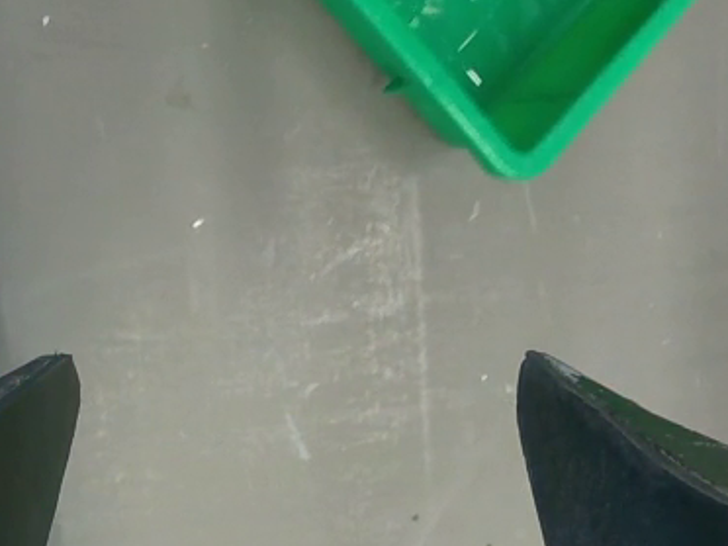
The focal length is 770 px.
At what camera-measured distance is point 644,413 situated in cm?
11.5

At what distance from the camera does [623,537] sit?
0.104m

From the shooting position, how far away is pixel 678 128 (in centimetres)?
43.1

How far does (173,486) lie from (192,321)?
79mm

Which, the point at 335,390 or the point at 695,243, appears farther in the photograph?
the point at 695,243

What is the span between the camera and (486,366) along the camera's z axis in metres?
0.406

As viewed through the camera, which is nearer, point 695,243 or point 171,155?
point 171,155

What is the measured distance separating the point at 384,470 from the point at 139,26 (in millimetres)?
243

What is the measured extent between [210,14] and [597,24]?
18.1cm

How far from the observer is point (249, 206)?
1.147ft

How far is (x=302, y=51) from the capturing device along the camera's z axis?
0.350 m

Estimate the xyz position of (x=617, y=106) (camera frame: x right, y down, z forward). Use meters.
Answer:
(0.132, -0.087, 0.416)

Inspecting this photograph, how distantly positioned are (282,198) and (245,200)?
18mm

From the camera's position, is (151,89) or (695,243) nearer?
(151,89)

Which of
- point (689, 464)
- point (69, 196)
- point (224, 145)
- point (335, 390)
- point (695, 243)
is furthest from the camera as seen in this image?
point (695, 243)

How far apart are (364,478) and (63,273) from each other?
17.9 cm

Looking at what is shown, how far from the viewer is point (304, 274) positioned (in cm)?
36.3

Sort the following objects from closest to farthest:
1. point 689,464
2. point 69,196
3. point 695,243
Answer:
point 689,464
point 69,196
point 695,243

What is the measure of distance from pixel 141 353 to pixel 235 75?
0.435 ft

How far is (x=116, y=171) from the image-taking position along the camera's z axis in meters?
0.326

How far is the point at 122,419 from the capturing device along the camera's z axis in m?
0.339

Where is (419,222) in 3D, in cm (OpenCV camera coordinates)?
(2.7, -2.5, 38.2)

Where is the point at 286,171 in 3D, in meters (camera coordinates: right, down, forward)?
(-0.036, -0.047, 0.354)
